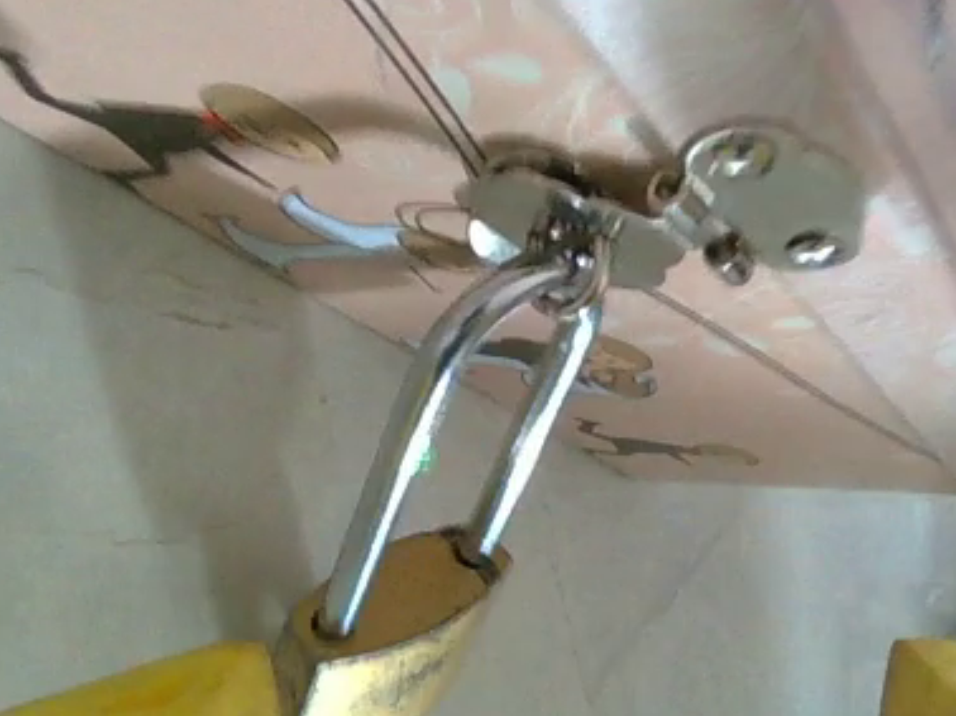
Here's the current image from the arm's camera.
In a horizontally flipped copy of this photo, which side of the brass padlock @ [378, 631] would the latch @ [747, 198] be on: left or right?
Left

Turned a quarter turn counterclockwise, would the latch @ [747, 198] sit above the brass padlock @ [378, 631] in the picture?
Yes

